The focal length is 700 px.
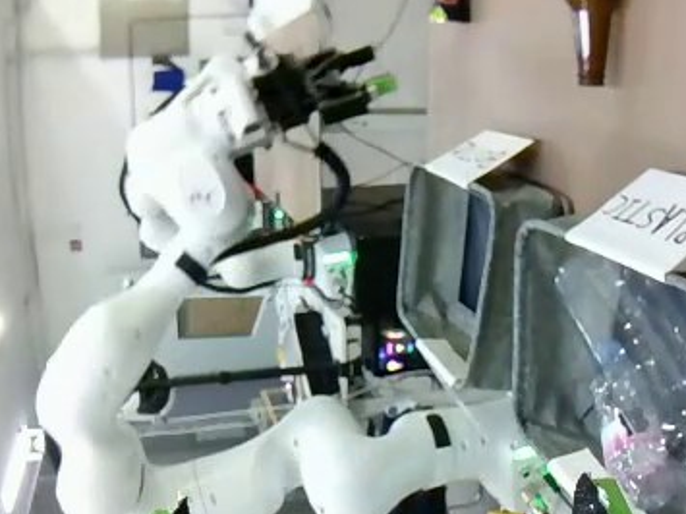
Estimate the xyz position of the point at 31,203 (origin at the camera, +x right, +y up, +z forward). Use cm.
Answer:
(-266.1, 50.9, 565.4)

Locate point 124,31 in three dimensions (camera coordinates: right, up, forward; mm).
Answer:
(-1855, 1963, 5661)

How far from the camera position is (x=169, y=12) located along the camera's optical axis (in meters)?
5.733

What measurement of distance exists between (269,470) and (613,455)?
1.667 feet

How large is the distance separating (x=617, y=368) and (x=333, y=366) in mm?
1419

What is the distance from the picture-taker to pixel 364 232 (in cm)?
204.8

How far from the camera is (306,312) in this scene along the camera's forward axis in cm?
219.1

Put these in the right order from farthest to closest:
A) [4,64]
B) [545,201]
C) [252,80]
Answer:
[4,64], [252,80], [545,201]

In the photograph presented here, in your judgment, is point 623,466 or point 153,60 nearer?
point 623,466

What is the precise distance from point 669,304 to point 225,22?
19.210 feet

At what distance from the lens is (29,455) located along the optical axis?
454.3cm

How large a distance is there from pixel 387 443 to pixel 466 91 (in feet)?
1.619

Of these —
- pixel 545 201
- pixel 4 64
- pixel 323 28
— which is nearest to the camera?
pixel 545 201

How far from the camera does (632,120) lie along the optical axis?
1.983 ft

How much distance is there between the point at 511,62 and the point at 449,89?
19.3 cm

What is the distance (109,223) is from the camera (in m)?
5.871

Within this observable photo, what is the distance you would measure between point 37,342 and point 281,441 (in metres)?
5.299

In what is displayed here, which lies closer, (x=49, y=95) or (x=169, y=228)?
(x=169, y=228)

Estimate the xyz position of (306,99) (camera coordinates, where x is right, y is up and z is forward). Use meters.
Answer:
(-0.044, 0.191, 0.840)

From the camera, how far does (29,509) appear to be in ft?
13.599

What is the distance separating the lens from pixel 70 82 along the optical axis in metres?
5.599

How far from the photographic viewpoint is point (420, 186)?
0.958 meters

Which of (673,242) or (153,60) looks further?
(153,60)
